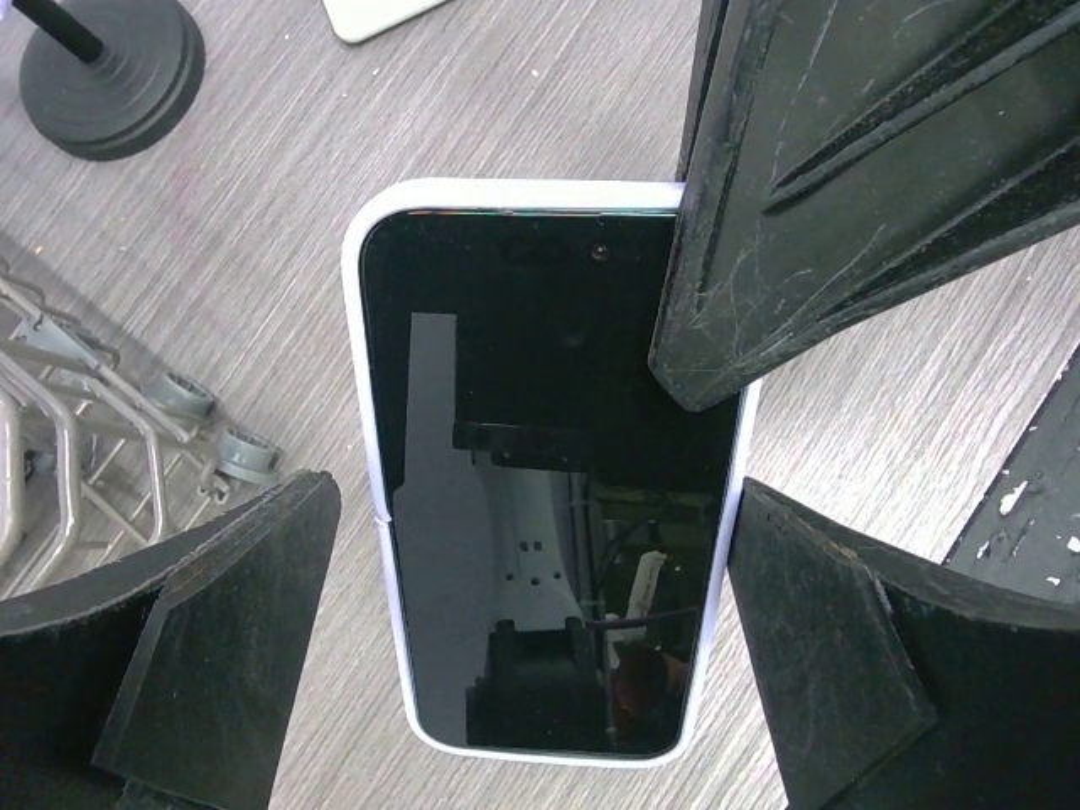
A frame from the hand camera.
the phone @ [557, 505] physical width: 75 mm
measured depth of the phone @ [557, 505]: 135 mm
